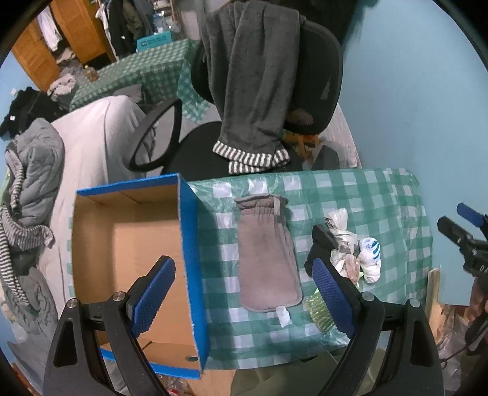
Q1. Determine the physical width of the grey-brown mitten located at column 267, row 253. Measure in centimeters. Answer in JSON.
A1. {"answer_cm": 9.5}

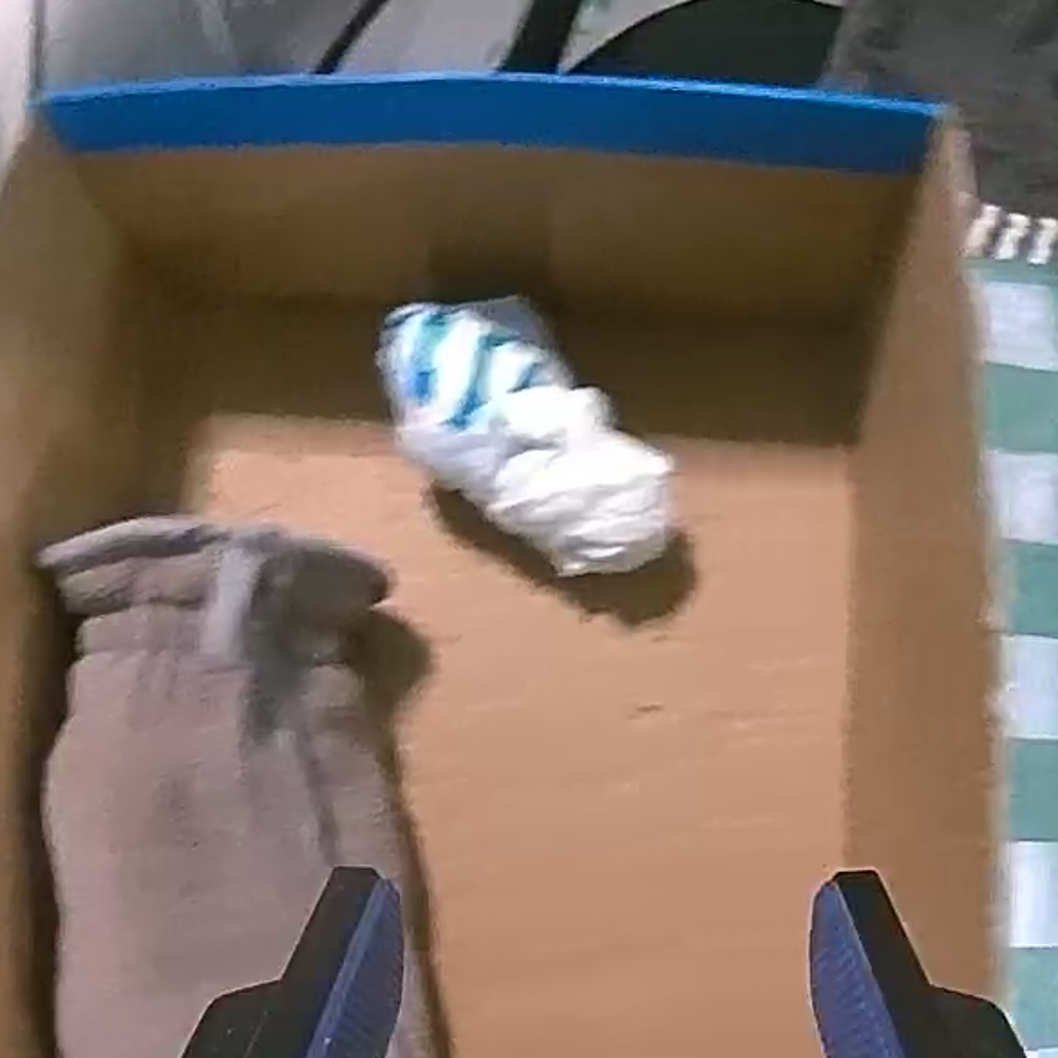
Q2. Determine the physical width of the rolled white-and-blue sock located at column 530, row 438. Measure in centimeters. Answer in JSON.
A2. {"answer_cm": 4.4}

